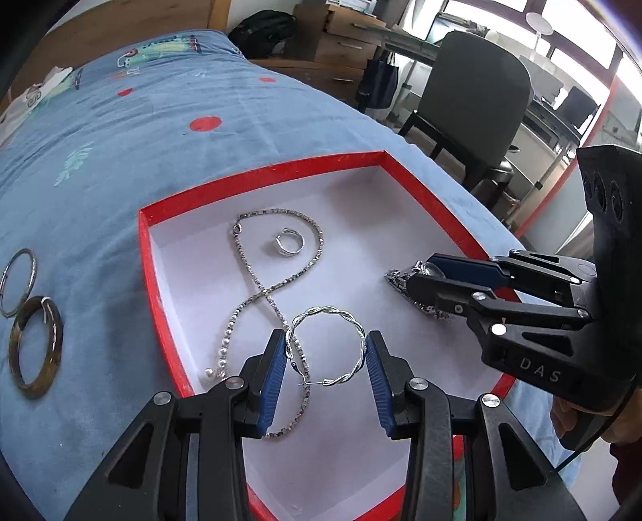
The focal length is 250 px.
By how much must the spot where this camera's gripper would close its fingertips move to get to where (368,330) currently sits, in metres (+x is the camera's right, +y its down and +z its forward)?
(0.027, 0.001, 0.018)

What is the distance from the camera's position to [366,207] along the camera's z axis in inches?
8.19

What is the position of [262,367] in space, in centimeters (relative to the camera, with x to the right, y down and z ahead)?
(-2.3, 3.5, 8.4)

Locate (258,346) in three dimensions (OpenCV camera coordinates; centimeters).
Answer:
(-3.7, 4.1, 12.9)

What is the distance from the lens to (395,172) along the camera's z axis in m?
0.20

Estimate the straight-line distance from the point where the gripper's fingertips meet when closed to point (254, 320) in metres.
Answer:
0.04

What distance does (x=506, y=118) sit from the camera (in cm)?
51.6

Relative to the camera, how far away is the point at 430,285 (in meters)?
0.13

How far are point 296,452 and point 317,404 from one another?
2.9 cm

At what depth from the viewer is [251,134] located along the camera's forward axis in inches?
9.50

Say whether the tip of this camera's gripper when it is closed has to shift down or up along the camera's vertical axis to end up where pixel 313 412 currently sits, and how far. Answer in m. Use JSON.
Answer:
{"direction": "down", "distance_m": 0.039}

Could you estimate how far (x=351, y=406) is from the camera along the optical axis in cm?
12.2

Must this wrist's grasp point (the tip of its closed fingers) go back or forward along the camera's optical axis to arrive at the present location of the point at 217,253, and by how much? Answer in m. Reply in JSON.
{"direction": "forward", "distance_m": 0.023}

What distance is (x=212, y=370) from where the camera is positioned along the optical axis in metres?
0.11

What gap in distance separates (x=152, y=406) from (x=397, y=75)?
1.75 metres

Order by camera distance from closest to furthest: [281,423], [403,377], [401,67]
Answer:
[403,377]
[281,423]
[401,67]

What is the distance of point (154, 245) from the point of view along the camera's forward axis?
13.1cm

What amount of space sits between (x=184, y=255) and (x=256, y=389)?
0.377 ft

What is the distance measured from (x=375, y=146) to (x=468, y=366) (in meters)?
0.27

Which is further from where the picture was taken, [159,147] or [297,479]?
[159,147]

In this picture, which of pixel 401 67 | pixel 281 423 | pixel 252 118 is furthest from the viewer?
pixel 401 67

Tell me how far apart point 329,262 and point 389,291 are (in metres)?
0.05

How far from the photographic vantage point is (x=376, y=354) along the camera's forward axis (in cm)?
9.7

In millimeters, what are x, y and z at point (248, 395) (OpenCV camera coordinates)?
(-26, 41, 72)

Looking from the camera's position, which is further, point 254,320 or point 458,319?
point 458,319

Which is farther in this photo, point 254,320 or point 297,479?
point 254,320
